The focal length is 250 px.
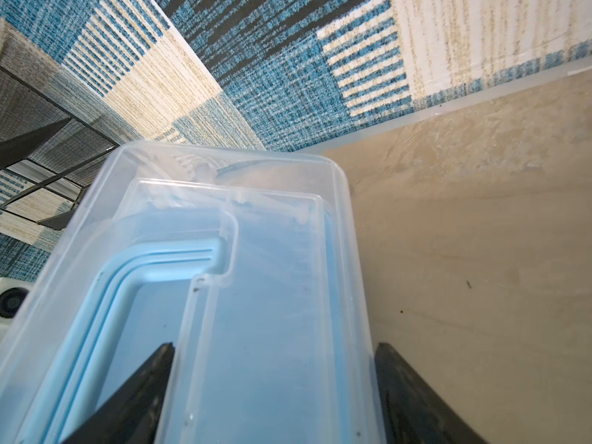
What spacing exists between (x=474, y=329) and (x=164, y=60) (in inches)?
16.21

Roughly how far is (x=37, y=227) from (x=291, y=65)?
2.543 feet

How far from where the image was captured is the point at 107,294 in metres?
0.110

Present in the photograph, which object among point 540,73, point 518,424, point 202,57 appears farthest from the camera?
point 202,57

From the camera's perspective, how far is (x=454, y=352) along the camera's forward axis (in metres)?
0.167

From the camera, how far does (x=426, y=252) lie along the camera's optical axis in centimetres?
20.3

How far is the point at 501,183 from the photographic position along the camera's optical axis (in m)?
0.202

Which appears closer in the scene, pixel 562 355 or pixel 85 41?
pixel 562 355

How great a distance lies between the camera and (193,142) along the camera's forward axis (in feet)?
1.392

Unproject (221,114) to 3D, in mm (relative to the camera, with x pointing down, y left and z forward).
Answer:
(-151, 114, 366)

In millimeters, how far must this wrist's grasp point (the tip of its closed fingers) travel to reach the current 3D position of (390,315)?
128

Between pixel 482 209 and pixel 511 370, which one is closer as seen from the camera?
pixel 511 370

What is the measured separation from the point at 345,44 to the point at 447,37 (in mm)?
92

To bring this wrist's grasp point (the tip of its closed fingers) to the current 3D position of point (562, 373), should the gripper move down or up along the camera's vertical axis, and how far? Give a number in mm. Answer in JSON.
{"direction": "down", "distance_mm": 24}

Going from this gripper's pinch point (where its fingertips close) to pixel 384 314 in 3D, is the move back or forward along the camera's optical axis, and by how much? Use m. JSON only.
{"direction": "forward", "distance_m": 0.102}

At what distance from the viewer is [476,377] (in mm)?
157

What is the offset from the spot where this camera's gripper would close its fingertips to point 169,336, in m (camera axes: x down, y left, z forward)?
(-0.001, 0.048, 0.014)

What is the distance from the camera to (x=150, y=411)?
74 millimetres

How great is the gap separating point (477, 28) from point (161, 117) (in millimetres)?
412

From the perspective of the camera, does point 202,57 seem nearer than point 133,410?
No

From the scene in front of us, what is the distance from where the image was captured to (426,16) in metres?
0.233

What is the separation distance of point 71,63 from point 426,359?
1.768 feet

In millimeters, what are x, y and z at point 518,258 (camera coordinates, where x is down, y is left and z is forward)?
(22, -142, 174)

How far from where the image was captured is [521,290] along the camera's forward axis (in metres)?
0.166

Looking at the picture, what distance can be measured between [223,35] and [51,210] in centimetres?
71.3

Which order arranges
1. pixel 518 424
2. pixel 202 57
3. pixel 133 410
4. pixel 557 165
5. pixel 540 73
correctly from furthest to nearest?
pixel 202 57 → pixel 540 73 → pixel 557 165 → pixel 518 424 → pixel 133 410

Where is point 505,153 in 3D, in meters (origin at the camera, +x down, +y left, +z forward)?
(-0.050, -0.162, 0.210)
